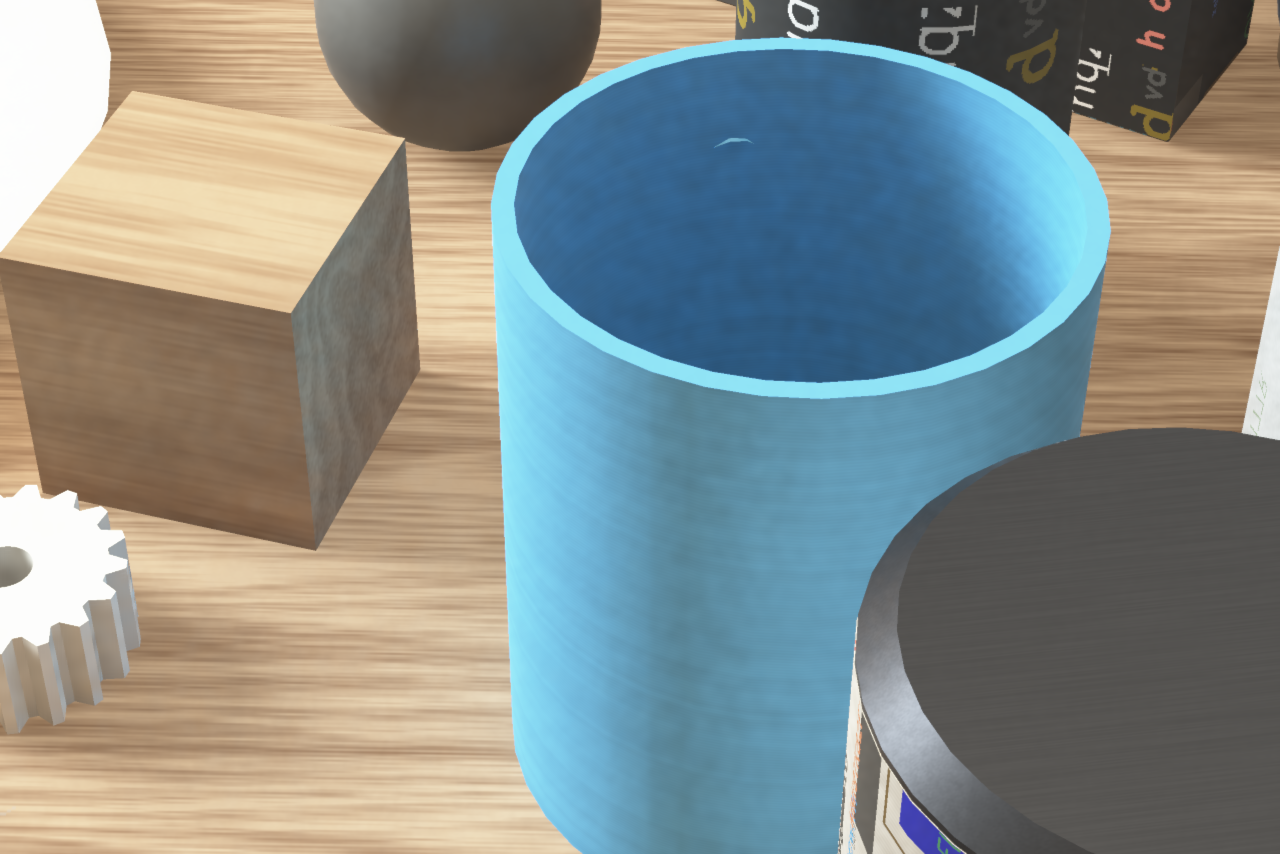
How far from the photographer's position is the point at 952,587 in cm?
26.7

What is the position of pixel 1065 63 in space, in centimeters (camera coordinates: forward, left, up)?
(42.6, -7.0, 6.0)

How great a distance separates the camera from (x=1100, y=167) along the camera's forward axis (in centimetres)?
51.8

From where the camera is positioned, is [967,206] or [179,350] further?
[179,350]

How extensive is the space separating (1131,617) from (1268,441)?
0.03 m

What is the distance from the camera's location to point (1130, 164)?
51.9cm

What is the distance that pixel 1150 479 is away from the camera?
28.0 cm

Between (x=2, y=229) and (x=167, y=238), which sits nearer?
(x=167, y=238)

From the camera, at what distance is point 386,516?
1.436 ft

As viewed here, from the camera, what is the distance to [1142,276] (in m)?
0.49

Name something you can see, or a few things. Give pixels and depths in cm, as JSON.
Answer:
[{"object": "mug", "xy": [745, 489], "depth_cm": 31.9}]

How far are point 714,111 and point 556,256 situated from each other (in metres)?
0.03

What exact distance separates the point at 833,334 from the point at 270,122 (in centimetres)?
10.8

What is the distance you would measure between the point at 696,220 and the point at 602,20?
0.18 m

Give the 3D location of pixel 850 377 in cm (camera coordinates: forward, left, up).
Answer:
(40.5, -3.3, 0.8)

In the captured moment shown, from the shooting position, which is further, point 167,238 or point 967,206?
point 167,238

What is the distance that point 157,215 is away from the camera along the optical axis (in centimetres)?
41.8

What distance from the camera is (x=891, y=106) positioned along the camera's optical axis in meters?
0.37
